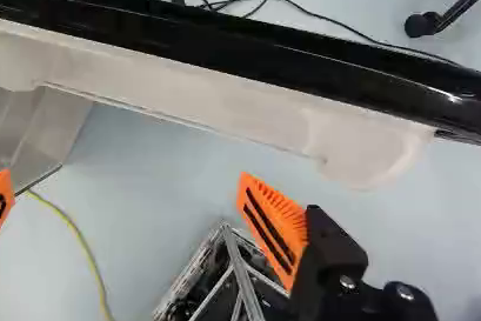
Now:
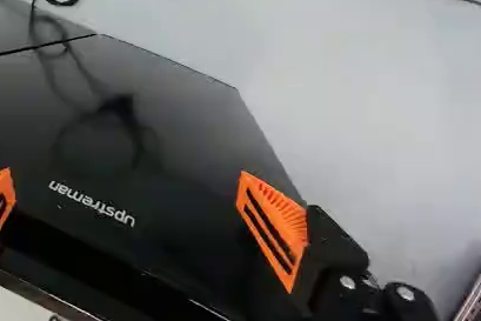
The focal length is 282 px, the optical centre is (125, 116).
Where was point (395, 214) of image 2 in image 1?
[397, 261]
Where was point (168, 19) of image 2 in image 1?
hidden
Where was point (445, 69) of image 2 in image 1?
hidden
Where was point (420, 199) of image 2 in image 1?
[419, 245]
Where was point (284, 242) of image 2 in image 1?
on the gripper
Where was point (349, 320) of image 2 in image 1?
on the gripper
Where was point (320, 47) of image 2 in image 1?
hidden
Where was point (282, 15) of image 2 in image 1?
hidden
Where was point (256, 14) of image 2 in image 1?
hidden
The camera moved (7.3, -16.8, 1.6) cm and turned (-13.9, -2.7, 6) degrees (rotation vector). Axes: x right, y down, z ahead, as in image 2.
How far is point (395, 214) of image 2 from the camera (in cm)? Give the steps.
In image 1: (397, 261)
Lens distortion: too large to triangulate
Depth by eye ≈ 89.7 cm
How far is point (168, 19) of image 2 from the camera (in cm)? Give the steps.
In image 1: hidden, so can't triangulate
Depth by eye ≈ 86.1 cm
